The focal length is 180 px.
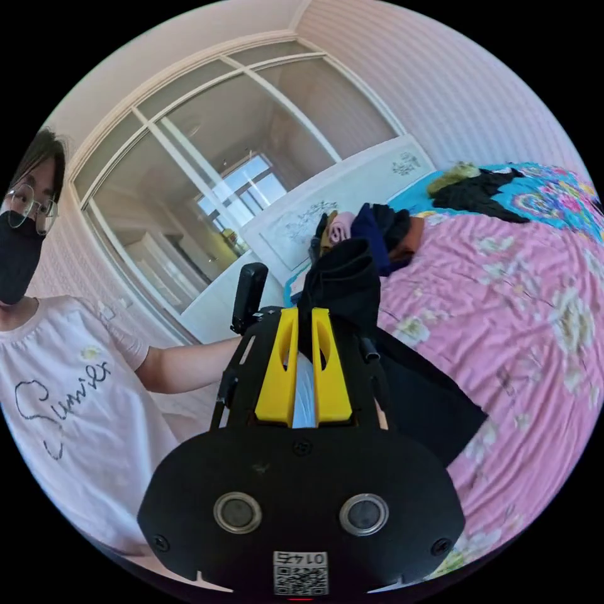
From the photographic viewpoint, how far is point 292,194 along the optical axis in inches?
40.32

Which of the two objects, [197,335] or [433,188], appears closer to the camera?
[433,188]

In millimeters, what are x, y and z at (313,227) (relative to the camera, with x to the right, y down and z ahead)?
(63, -549, 1120)

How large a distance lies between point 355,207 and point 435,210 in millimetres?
584

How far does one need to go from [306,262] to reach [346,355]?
3.762ft

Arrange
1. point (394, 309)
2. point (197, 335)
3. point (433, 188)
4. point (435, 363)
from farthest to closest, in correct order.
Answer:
1. point (197, 335)
2. point (433, 188)
3. point (394, 309)
4. point (435, 363)

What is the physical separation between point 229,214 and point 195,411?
1.444 meters

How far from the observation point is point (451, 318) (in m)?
0.313

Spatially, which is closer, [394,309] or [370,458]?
[370,458]

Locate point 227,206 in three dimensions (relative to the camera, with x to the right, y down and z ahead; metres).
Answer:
(-0.549, -0.729, 1.073)

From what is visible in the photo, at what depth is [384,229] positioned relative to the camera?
55.9 cm

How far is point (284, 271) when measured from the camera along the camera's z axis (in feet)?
3.954

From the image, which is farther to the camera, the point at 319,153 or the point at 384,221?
the point at 319,153

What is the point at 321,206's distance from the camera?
3.541 ft

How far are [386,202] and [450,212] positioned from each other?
0.679m

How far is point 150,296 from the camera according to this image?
1.187 m

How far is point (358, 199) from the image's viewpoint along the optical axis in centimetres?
110.4

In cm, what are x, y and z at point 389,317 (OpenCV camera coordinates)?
(22.7, 2.3, 44.1)

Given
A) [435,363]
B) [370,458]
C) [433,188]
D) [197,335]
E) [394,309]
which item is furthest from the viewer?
[197,335]

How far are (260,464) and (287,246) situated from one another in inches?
47.41

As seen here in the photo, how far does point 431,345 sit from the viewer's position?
0.307m

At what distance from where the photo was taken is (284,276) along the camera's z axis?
1218 mm

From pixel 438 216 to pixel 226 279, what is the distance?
141.6cm
